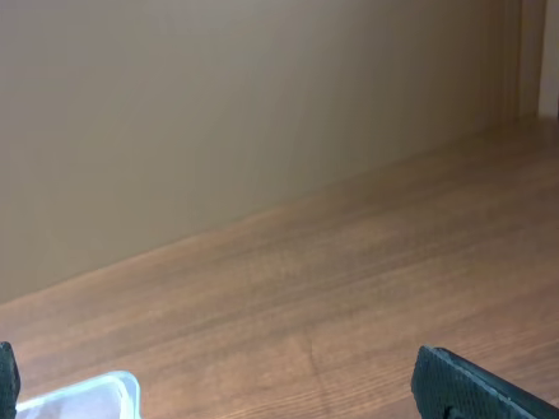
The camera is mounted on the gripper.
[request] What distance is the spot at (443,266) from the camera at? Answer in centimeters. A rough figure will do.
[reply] ~43 centimeters
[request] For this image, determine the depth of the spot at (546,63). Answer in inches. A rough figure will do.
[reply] ~27 inches
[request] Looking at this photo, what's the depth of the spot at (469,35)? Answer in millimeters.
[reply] ~634 millimeters
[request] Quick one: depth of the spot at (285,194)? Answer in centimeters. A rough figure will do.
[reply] ~65 centimeters
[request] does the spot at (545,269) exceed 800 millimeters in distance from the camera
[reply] No
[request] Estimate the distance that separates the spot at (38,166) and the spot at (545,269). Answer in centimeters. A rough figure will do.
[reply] ~59 centimeters
